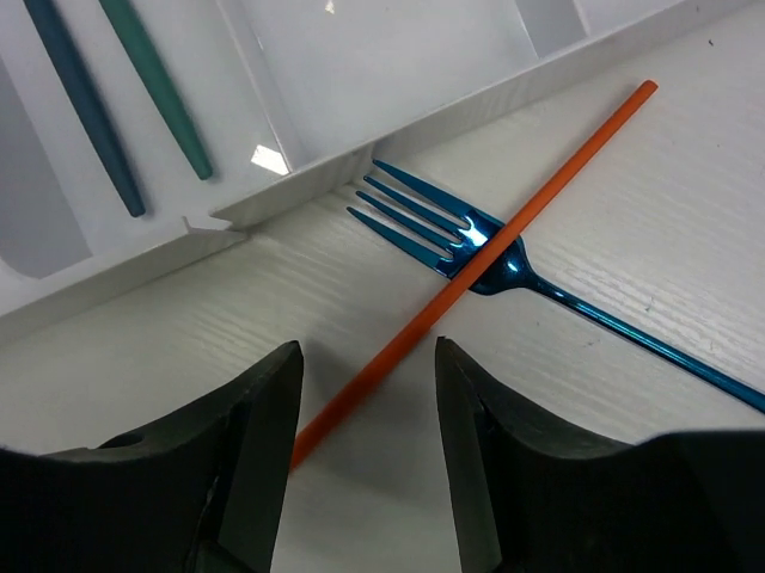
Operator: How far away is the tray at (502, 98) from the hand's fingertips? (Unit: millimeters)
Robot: 83 millimeters
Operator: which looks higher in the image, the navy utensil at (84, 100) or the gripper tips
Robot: the navy utensil at (84, 100)
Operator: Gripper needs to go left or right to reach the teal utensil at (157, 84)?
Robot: left
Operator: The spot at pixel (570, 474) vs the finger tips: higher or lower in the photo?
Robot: lower
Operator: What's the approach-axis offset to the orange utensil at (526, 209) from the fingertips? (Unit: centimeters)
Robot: 3.2 centimeters
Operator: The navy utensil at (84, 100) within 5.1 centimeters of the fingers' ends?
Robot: no
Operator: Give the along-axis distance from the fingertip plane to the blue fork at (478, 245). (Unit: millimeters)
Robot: 25 millimeters
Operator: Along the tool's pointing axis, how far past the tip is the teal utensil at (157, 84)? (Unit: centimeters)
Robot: 6.4 centimeters
